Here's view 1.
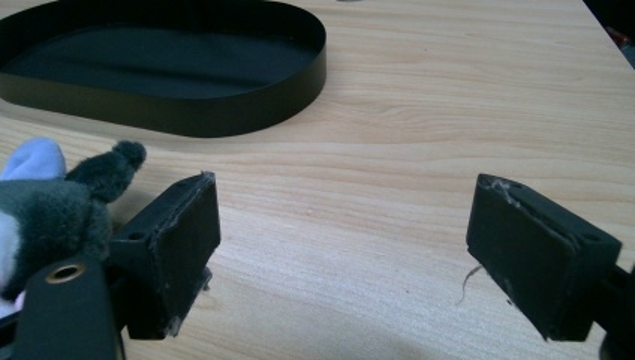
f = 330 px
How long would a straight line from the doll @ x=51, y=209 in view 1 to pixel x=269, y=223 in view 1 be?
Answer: 0.087 m
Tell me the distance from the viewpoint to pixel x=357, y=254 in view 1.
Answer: 0.150 m
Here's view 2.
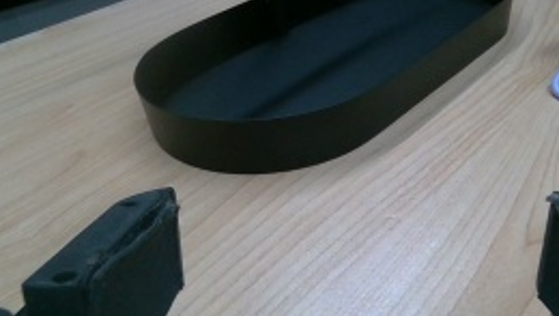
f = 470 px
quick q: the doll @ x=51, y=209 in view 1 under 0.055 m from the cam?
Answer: no
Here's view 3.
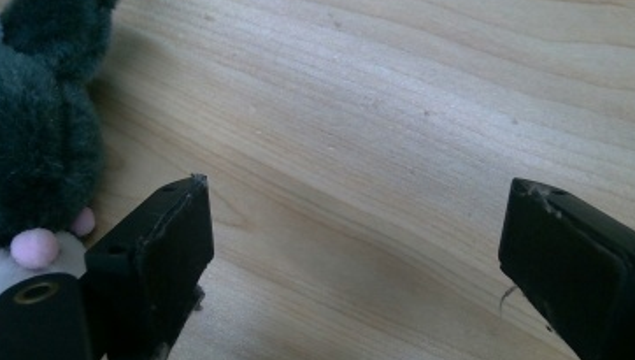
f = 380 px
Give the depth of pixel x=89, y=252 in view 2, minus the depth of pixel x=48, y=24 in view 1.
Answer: -0.244 m
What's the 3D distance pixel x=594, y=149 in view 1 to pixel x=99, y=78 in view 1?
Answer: 0.357 m
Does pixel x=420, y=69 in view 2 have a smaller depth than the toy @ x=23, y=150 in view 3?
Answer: no
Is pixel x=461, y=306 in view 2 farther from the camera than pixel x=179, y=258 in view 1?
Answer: yes
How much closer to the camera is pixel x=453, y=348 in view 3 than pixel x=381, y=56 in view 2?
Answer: 0.187 m
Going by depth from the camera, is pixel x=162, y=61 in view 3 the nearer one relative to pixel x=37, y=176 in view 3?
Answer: no
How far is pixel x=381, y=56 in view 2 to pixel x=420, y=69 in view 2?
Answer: 0.071 m
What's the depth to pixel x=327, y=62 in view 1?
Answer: 0.274 m
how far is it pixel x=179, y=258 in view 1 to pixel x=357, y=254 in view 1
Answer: 0.094 m
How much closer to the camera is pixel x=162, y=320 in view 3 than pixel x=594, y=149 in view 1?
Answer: 0.121 m
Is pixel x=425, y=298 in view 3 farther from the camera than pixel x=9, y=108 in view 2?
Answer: no
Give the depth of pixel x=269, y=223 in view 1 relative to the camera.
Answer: 0.163 m
